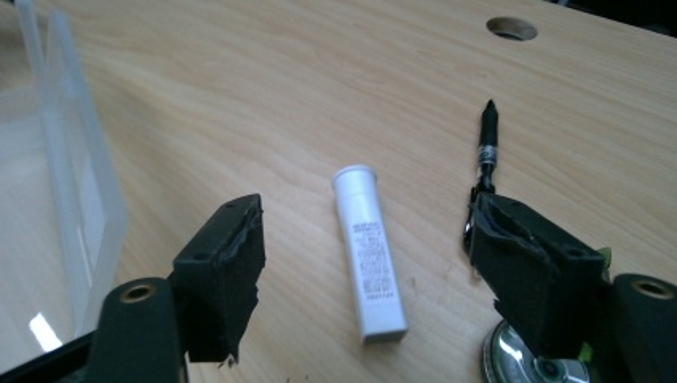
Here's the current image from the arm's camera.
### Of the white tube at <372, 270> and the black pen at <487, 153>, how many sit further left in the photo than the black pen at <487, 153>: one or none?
one

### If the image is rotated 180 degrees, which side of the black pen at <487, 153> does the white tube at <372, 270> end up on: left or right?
right

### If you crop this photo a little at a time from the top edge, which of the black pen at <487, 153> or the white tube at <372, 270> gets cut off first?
the black pen

